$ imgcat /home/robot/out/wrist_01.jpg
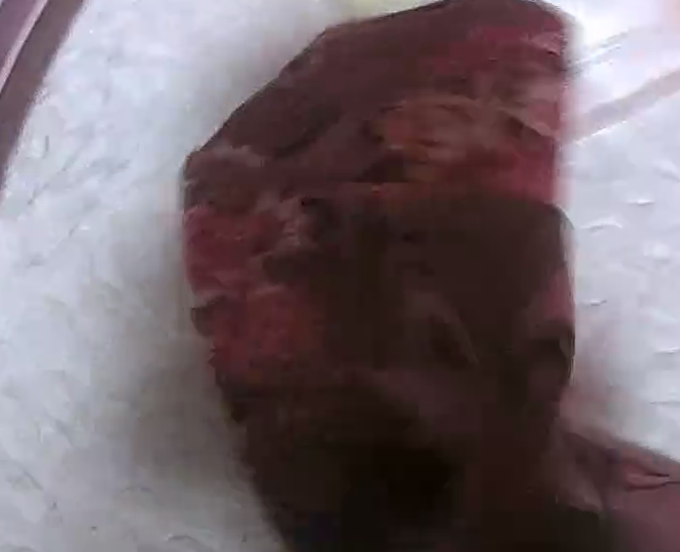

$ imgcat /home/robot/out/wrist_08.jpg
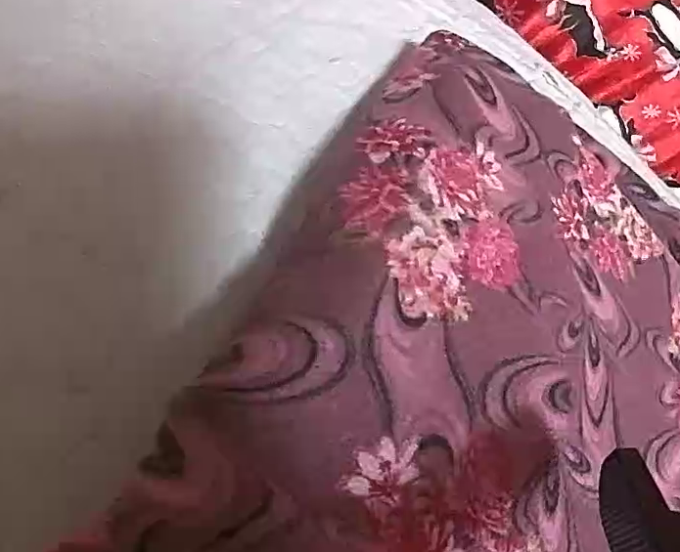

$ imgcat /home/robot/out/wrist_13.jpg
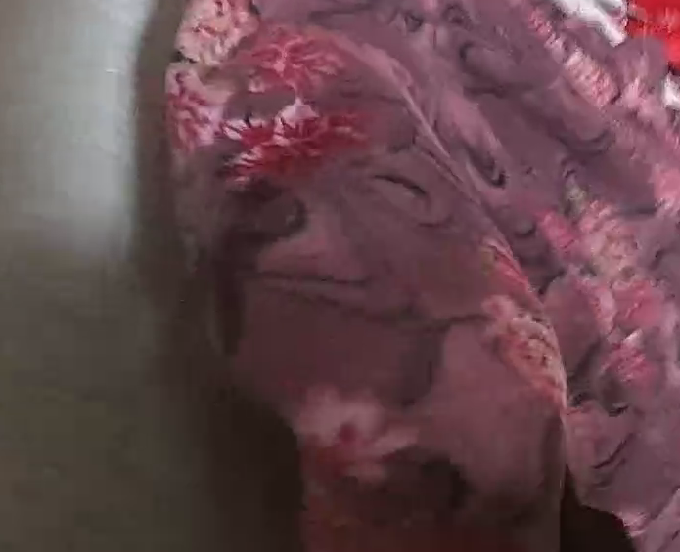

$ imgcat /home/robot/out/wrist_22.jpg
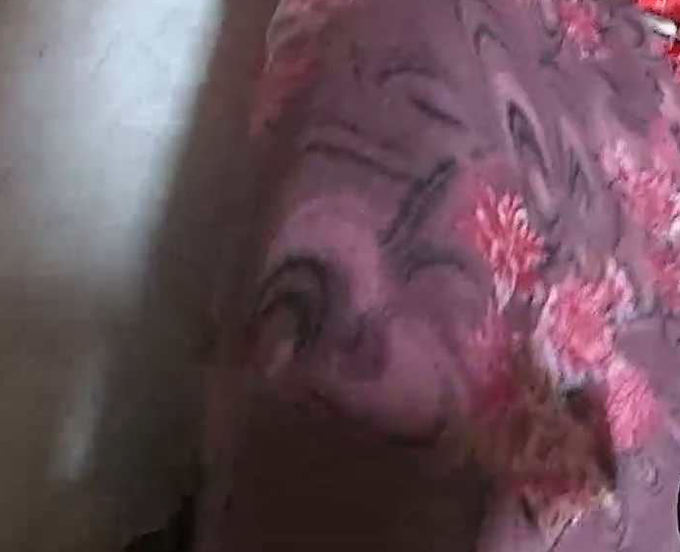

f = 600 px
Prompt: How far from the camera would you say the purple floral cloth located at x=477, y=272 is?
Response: I'd say 8.8 cm.

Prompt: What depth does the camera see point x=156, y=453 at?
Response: Its depth is about 10.7 cm.

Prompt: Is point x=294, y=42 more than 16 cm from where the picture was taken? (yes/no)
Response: No

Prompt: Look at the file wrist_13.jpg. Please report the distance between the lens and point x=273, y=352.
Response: Depth: 8.9 cm.

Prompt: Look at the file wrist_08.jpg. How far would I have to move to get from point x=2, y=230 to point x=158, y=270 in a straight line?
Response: About 3.9 cm, straight-line.

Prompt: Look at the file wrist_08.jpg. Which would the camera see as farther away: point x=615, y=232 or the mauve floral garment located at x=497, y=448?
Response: My answer is point x=615, y=232.

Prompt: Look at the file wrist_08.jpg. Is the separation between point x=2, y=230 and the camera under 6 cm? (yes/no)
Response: No

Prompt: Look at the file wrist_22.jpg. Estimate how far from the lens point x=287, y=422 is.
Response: Close to 7.7 cm.

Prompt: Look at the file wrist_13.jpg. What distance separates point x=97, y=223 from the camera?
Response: Depth: 11.9 cm.

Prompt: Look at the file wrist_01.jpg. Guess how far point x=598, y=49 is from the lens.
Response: It's roughly 17.7 cm from the lens.

